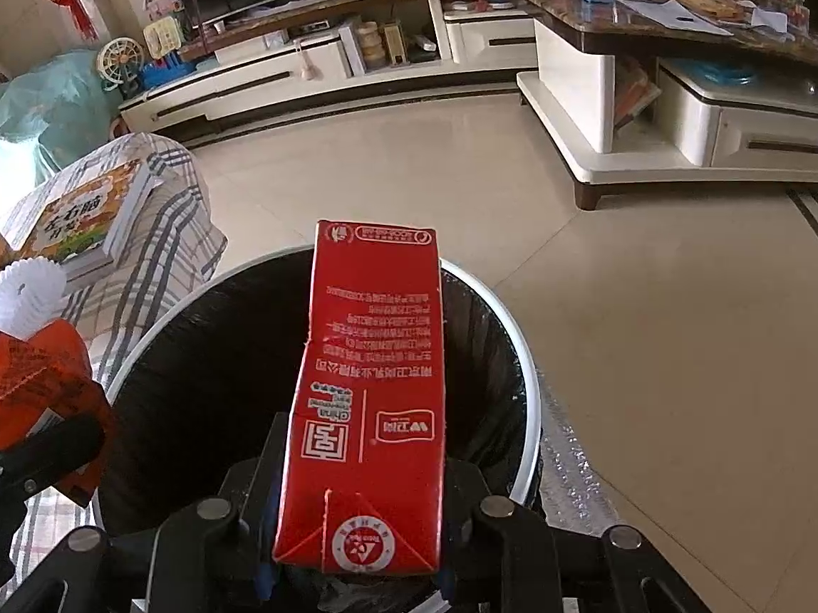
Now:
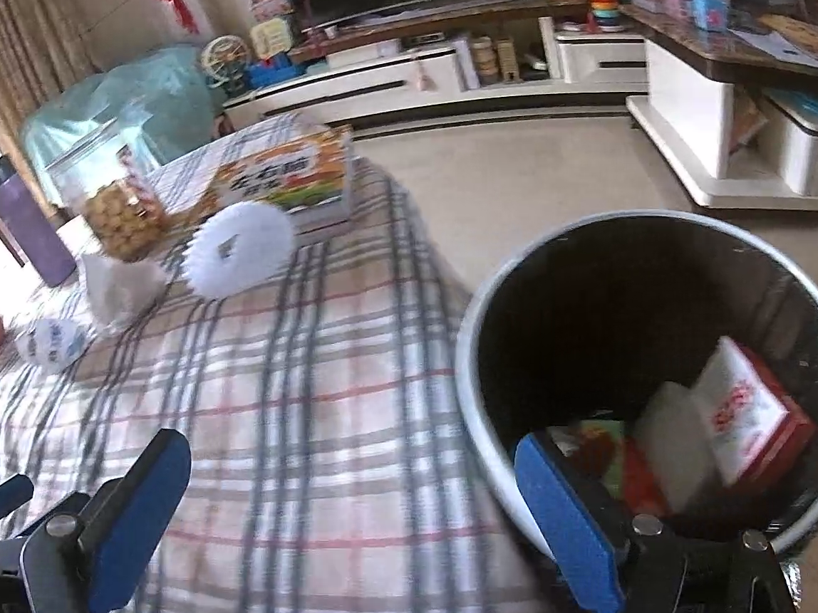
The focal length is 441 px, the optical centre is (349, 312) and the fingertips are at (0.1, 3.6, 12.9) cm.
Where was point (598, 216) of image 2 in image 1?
[272, 254]
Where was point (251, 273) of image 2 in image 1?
[36, 318]
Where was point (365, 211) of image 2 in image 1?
[129, 249]
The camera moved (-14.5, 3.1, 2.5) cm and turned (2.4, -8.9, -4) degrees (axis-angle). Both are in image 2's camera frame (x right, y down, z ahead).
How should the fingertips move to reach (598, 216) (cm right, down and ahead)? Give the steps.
Same point in image 1: (272, 254)
Lens distortion: too large to triangulate
Depth: about 21.5 cm
Right of the camera: about 14.1 cm
Down from the camera: about -5.4 cm
Offset = (right, down, depth) - fingertips = (14.1, -5.4, 21.5) - (0.1, 3.6, 12.9) = (14.0, -9.0, 8.6) cm
Between the fingers? no
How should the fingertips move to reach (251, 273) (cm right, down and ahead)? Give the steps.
Same point in image 1: (36, 318)
Lens distortion: too large to triangulate
Depth: about 29.5 cm
Right of the camera = (x - centre x) * depth / focal length = (251 - 349) * 29.5 / 441 = -6.6 cm
Down from the camera = (y - centre y) * depth / focal length = (273 - 312) * 29.5 / 441 = -2.6 cm
Offset = (right, down, depth) - fingertips = (-6.6, -2.6, 29.5) - (0.1, 3.6, 12.9) = (-6.7, -6.2, 16.6) cm
Between the fingers? no
